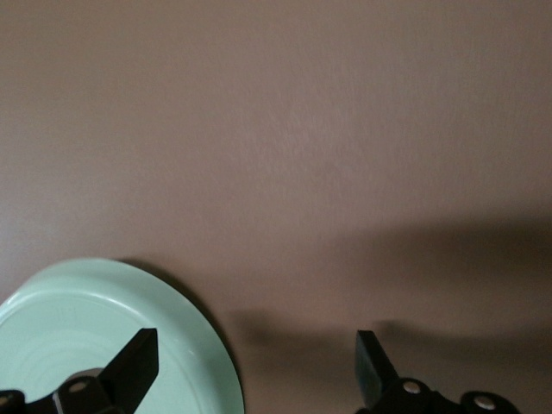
With respect to the gripper, is the green plate at (78, 319) located on the left or on the right?
=> Left
How far ahead, along the approach direction, is the green plate at (78, 319) from the gripper fingers?
=> 3.7 cm
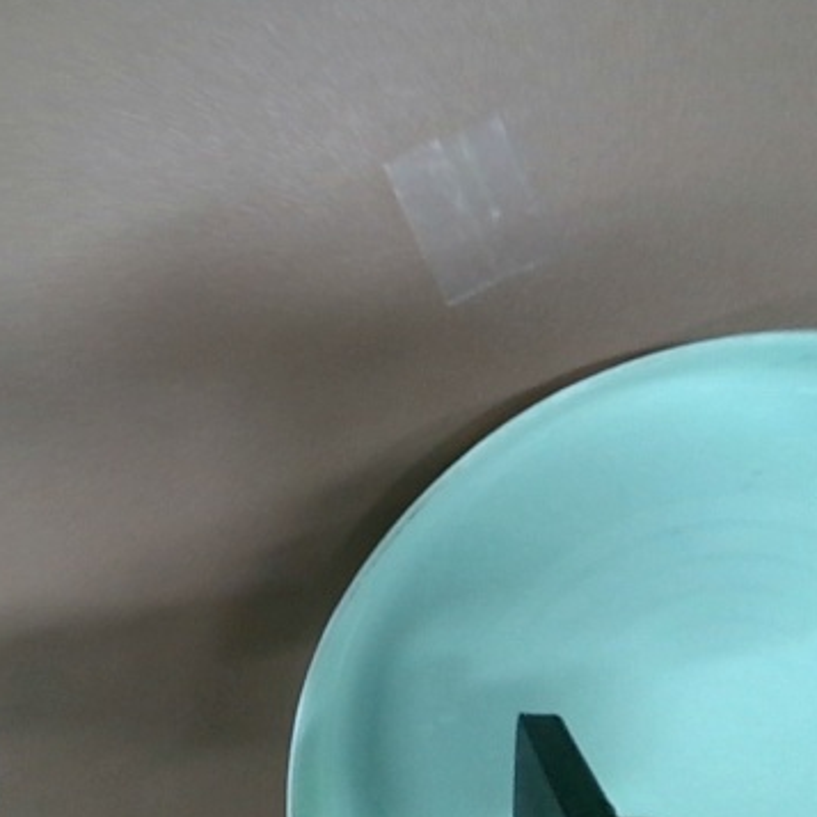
With respect to the gripper, is the plate at (717, 641) located on the left or on the right?
=> Right
How far ahead, along the approach direction, is the plate at (717, 641) from the gripper fingers?
=> 1.4 cm
